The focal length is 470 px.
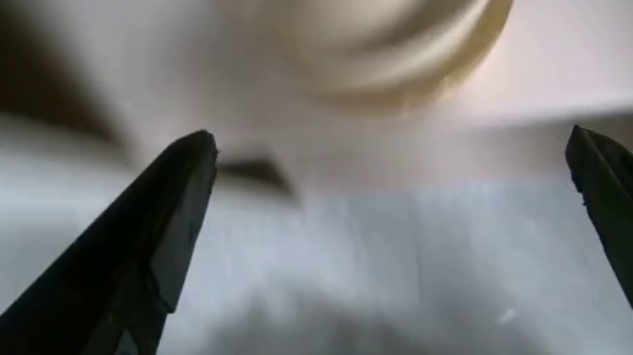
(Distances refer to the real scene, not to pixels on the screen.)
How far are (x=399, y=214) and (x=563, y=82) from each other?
378 millimetres

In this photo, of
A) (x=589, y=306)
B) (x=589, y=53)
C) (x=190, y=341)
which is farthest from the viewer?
(x=190, y=341)

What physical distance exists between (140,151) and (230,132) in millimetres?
67

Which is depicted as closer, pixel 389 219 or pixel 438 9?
pixel 438 9

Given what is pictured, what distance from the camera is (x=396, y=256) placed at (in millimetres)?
610

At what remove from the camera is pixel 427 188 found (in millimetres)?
573

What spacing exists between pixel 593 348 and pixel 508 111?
0.437 meters

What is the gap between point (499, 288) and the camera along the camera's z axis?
0.571 m

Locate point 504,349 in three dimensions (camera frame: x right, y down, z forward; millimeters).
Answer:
(234, 214, 573)

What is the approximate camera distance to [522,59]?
9.80 inches

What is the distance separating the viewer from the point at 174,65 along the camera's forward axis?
0.312 m

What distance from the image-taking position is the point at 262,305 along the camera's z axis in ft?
2.248

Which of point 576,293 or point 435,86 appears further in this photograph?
point 576,293

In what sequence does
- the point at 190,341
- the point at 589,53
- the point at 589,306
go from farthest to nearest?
the point at 190,341, the point at 589,306, the point at 589,53

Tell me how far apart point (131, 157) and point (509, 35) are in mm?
252

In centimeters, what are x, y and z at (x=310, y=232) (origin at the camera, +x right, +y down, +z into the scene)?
(-0.7, 7.5, 65.3)

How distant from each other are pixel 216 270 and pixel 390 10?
1.790ft

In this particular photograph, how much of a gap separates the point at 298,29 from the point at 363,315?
17.78 inches

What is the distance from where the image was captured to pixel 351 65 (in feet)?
0.871

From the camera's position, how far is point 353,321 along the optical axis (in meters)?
0.633

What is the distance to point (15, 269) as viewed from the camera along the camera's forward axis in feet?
2.385

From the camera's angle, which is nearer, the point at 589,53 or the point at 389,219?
the point at 589,53

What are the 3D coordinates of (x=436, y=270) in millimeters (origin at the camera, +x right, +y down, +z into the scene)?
(154, 119, 594)
